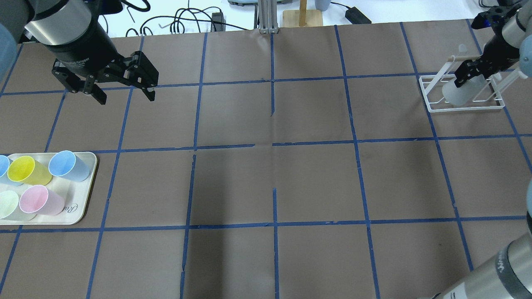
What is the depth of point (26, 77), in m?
1.05
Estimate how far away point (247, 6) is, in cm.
122.8
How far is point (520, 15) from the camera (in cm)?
56.5
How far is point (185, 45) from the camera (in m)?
1.07
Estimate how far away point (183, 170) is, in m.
0.87
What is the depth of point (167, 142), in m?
0.91
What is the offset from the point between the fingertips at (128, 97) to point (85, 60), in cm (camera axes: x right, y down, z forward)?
1.0, -2.6, -14.3
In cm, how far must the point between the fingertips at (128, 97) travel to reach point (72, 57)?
15.6
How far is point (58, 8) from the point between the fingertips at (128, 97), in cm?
21.7
